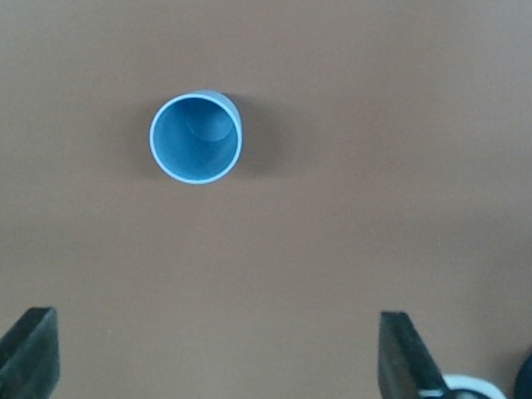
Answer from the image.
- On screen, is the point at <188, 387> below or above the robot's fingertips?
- below
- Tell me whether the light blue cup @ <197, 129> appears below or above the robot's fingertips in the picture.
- above
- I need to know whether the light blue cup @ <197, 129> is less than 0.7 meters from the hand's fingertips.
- yes
